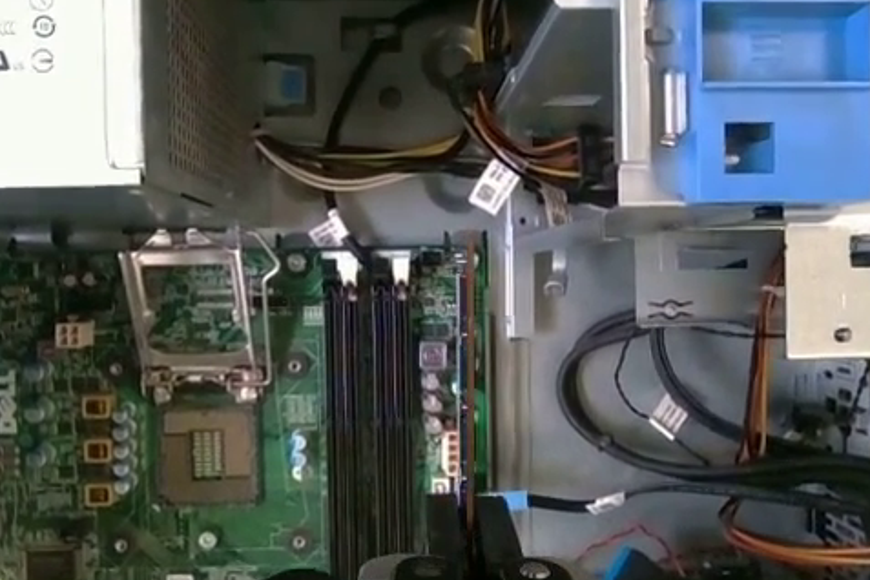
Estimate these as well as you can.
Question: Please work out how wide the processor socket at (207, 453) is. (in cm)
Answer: 4.0 centimeters

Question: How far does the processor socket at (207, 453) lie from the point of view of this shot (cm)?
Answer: 30.1 centimeters

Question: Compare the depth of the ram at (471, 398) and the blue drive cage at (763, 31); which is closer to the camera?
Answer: the blue drive cage

